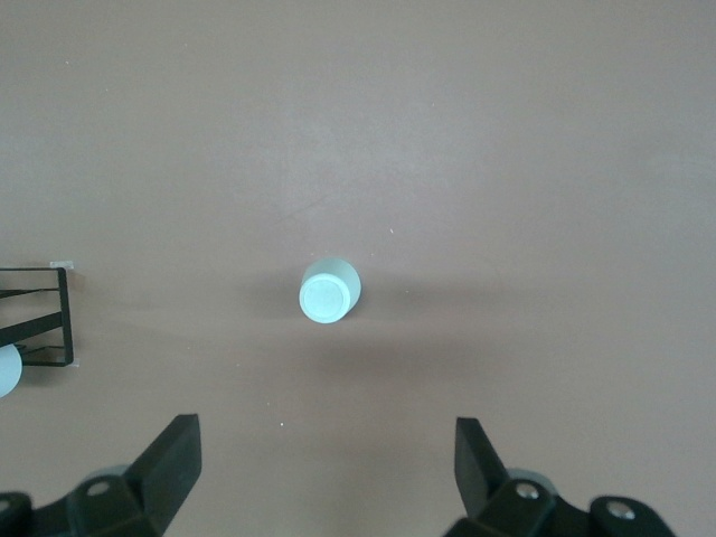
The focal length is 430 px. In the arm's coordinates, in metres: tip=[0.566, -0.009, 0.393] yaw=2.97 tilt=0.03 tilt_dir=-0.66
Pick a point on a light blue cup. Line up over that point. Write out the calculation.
Light blue cup: pixel (329, 293)
Where the gripper would land: (358, 289)
Error right in the picture ≈ -0.030 m
Error up in the picture ≈ 0.004 m
Picture right, in the arm's axes = (cos(yaw), sin(yaw)) = (cos(2.97), sin(2.97)) = (-0.985, 0.171)
Picture up, in the arm's axes = (-sin(yaw), cos(yaw)) = (-0.171, -0.985)
Move = error right × picture right + error up × picture up = -0.030 × (-0.985, 0.171) + 0.004 × (-0.171, -0.985) = (0.029, -0.009) m
Goal = tip + move = (0.566, -0.009) + (0.029, -0.009) = (0.595, -0.018) m
Distance to move = √(0.029² + (-0.009)²) = 0.030 m
Lined up to begin with (within 0.02 m)? 0.030 ≥ 0.02, so no
